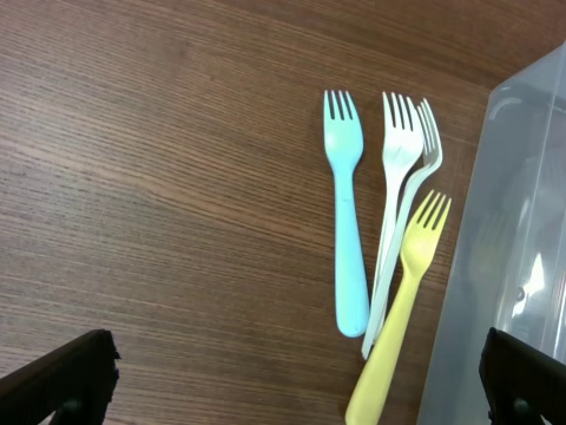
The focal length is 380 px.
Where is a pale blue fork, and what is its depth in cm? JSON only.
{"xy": [342, 129], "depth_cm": 24.3}
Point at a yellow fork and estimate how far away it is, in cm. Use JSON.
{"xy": [426, 222], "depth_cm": 25.7}
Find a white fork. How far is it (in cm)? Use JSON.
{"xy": [432, 139], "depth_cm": 25.1}
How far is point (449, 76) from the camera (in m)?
0.277
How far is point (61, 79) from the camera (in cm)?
21.9
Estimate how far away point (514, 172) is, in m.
0.282
